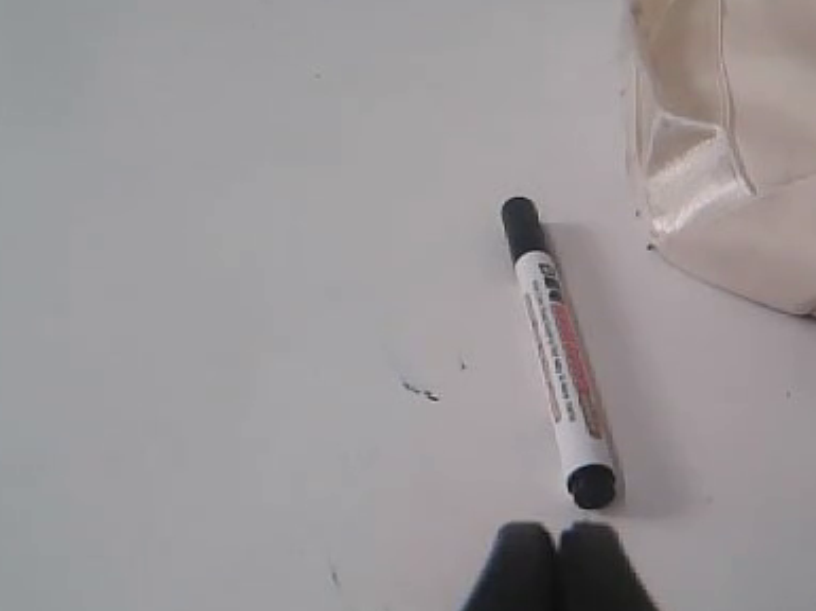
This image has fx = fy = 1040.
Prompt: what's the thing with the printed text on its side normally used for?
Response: it's a marker, so it's for writing or drawing.

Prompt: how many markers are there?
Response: there's just one marker.

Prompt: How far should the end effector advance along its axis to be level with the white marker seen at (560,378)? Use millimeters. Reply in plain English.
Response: The gripper's remaining advance to be level with the white marker seen at (560,378) is 200 millimetres.

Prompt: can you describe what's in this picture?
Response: a white marker with black ends is lying on a pale, plain surface that has a few dark marks on it. part of a cream-colored fabric item shows in the top right corner. the dark tips of a gripper poke in at the bottom.

